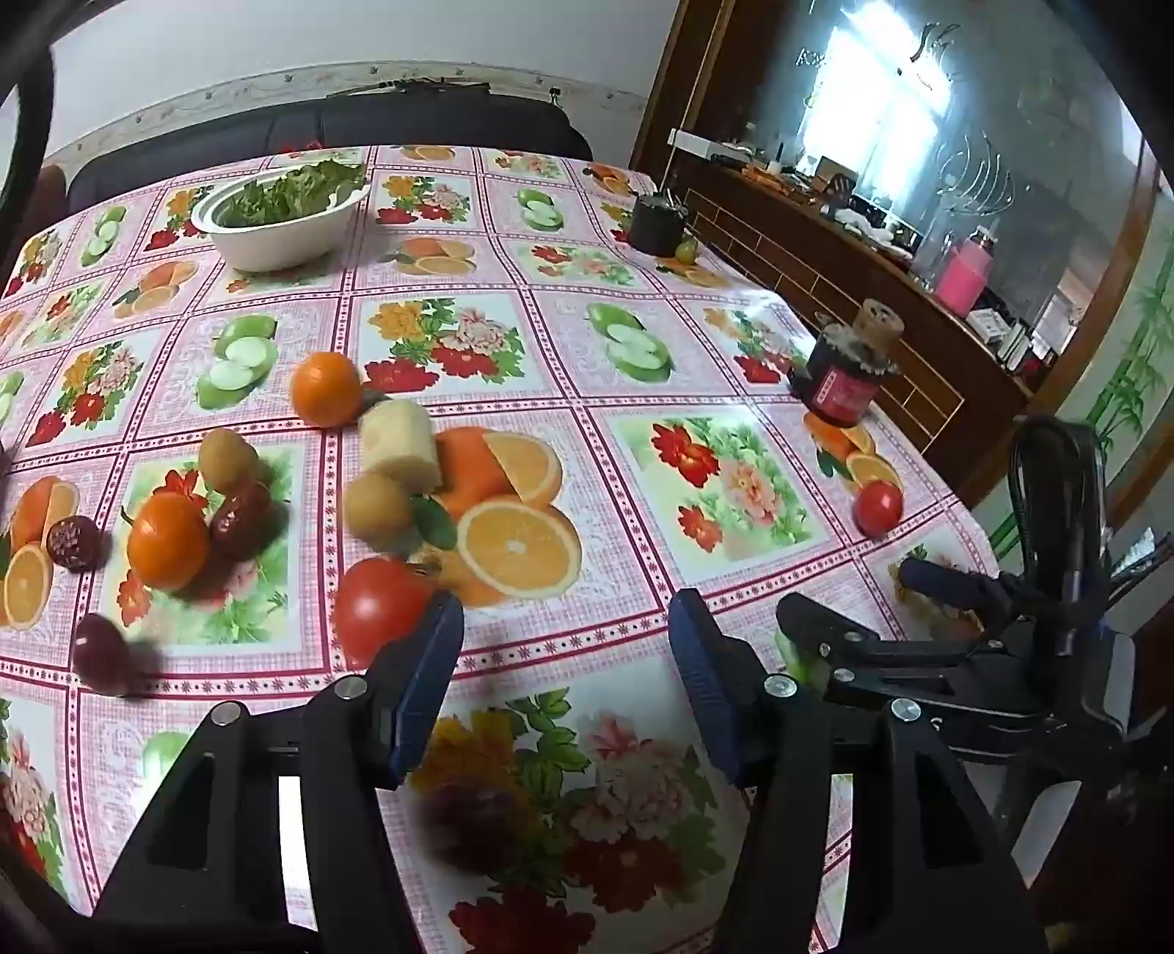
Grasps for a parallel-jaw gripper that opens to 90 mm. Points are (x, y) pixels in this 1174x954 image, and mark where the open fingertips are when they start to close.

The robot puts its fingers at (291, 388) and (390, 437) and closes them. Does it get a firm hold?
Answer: No

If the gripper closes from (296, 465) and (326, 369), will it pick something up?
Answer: Yes

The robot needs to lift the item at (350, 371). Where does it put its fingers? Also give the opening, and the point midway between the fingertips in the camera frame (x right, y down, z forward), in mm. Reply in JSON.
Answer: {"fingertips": [[255, 426], [404, 396]], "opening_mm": 74, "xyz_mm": [-107, -32, 184]}

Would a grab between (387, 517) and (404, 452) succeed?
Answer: No

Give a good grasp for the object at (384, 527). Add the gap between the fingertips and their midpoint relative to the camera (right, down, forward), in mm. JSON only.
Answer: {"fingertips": [[331, 482], [465, 484]], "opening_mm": 55, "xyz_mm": [-66, 1, 169]}

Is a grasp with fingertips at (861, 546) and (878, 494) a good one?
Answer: Yes

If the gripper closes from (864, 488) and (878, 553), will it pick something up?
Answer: Yes

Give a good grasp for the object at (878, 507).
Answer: [[849, 482], [895, 553]]

